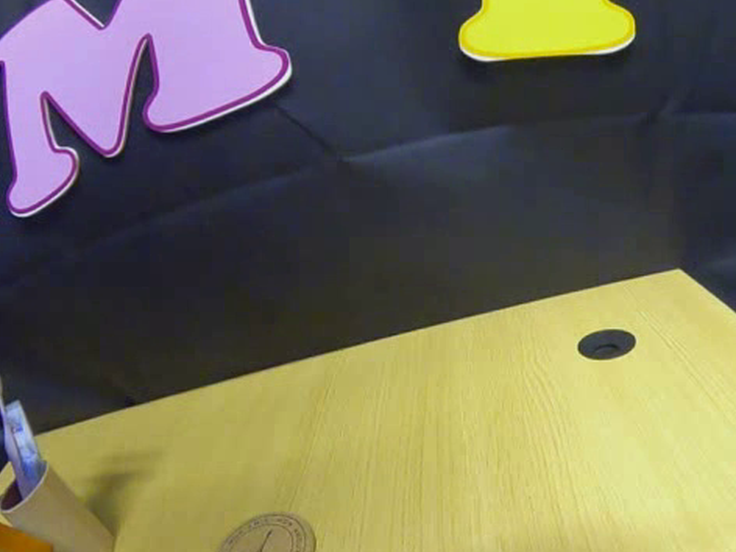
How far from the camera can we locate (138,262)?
21.64 inches

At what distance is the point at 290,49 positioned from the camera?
0.434 metres

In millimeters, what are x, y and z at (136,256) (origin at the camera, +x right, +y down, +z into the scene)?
(-276, -37, 545)

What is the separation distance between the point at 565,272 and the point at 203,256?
0.414 meters

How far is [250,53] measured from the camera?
0.433 meters

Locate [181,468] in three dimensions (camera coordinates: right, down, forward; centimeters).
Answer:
(-21.9, 21.4, 48.6)

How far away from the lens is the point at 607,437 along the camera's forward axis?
1.007 ft

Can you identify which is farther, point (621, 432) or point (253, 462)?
point (253, 462)

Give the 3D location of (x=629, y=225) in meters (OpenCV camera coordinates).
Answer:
(0.287, -0.074, 0.508)

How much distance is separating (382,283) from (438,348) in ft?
0.344

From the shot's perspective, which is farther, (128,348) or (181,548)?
(128,348)

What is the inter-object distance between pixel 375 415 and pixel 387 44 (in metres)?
0.393

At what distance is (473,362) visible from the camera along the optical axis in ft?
1.598

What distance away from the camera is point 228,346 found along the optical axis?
0.624m

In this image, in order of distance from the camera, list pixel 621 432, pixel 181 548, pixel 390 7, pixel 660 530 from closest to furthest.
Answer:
pixel 660 530 < pixel 621 432 < pixel 181 548 < pixel 390 7

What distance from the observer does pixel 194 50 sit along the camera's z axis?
16.88 inches

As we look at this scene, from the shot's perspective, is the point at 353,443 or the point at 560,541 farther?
the point at 353,443

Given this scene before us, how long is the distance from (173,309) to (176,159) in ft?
0.677

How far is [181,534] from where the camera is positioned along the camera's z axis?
378 millimetres

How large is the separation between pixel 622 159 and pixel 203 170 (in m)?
0.433

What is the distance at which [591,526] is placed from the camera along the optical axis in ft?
0.776

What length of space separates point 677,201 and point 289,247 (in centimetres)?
43.3

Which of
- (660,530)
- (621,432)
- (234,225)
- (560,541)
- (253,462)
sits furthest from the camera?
(234,225)
